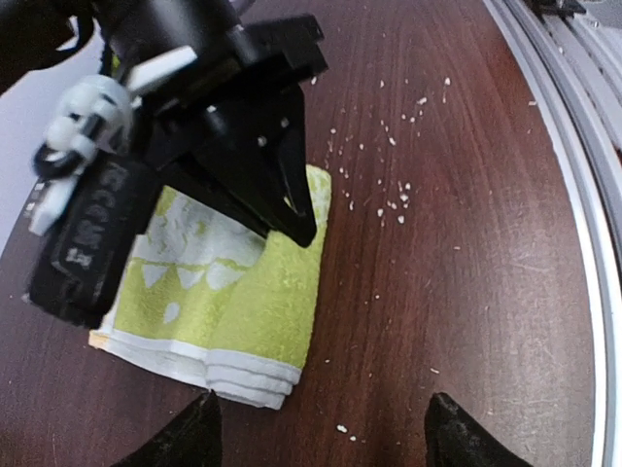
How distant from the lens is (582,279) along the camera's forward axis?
13.2 cm

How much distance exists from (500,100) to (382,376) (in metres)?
0.203

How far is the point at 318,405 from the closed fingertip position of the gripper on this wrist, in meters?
0.060

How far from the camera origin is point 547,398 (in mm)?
114

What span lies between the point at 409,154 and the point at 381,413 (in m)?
0.153

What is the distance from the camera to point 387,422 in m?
0.134

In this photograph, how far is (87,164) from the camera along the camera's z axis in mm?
70

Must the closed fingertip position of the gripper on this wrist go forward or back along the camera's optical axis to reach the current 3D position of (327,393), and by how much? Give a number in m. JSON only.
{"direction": "forward", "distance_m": 0.056}

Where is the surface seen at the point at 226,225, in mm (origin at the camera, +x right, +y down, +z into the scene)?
(-55, -11, 190)

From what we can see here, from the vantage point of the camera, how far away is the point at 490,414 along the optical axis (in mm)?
121

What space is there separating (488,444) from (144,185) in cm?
11.2

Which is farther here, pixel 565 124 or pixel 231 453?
pixel 565 124

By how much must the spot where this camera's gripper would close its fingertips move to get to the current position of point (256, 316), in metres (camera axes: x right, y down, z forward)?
(-0.029, -0.021, 0.045)

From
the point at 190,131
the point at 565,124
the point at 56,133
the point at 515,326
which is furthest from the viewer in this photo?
the point at 565,124

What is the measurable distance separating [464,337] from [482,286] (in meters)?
0.027

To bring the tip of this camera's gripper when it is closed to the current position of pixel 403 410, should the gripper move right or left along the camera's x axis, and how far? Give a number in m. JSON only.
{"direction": "right", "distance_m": 0.038}

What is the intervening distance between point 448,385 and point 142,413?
0.598ft

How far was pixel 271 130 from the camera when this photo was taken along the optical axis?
0.439ft

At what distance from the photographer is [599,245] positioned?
0.444 feet

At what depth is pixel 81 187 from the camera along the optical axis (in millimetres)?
68

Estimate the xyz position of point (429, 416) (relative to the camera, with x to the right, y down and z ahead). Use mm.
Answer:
(35, 55, 90)

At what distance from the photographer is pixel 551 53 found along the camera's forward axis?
8.18 inches

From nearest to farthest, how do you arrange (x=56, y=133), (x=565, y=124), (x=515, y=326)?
(x=56, y=133) → (x=515, y=326) → (x=565, y=124)

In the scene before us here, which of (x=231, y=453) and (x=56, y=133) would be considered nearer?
(x=56, y=133)

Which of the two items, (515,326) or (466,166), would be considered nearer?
(515,326)

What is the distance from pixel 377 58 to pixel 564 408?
11.49 inches

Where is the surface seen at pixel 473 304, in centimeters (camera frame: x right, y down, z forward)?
(7.6, 3.0, 14.7)
